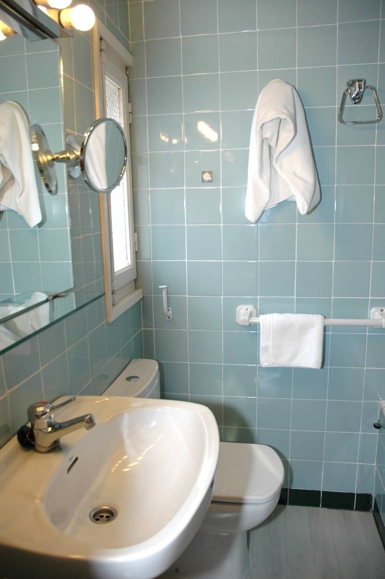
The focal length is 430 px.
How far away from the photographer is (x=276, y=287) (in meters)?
1.98

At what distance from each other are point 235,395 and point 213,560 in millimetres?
704

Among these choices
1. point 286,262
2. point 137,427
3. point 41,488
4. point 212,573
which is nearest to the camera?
point 41,488

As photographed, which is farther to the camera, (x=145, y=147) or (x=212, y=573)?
(x=145, y=147)

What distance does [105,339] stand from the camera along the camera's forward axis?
165cm

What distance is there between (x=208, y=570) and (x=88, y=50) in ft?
6.37

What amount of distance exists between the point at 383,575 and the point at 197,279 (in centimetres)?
143

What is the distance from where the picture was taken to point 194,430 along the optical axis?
113cm

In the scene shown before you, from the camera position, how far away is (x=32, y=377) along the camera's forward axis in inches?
43.7

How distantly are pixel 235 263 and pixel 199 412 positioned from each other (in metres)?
0.96

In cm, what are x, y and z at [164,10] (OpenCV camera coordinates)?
(-12, -120, 185)

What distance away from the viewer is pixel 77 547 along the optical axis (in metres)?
0.71

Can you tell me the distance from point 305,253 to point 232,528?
1162 mm

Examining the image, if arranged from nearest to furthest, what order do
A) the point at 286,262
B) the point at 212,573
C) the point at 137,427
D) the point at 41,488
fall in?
the point at 41,488 → the point at 137,427 → the point at 212,573 → the point at 286,262

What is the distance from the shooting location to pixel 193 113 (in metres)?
1.90

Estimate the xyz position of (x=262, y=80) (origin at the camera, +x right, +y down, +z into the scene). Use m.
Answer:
(0.30, -0.89, 1.83)

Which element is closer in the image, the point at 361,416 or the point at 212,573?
the point at 212,573

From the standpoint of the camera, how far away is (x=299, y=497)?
2133 millimetres

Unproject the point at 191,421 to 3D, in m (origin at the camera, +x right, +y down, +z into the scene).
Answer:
(0.00, 0.35, 1.16)

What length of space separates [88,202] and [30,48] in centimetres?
50

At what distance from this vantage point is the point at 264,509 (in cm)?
160

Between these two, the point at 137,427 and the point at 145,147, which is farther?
the point at 145,147

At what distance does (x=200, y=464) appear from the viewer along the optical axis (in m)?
0.99
